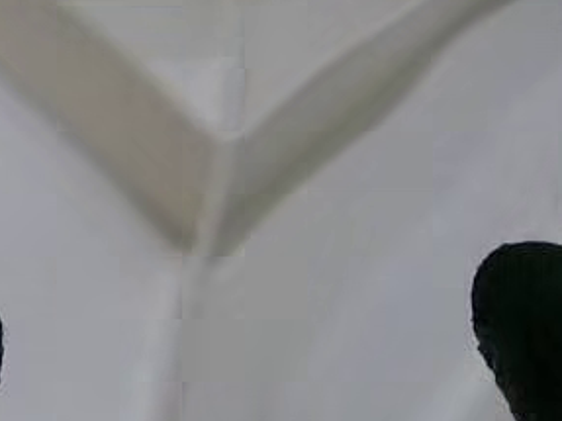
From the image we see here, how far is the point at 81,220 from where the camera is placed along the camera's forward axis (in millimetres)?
161

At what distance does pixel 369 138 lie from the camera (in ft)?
0.65

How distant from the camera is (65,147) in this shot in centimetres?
17.0

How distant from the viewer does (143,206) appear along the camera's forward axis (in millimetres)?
168
